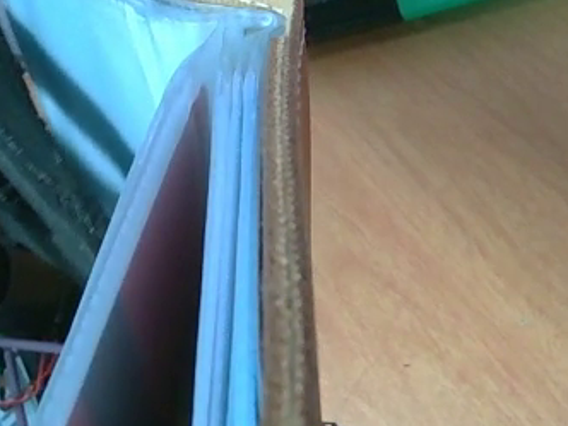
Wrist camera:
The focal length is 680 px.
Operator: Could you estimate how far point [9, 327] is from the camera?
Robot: 44.3 cm
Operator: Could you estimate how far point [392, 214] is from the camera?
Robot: 40.4 cm
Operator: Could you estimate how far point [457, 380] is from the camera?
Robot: 35.5 cm
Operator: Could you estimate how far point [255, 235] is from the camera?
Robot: 6.9 cm
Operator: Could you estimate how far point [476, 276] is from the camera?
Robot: 37.0 cm
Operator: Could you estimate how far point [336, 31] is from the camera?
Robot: 43.2 cm
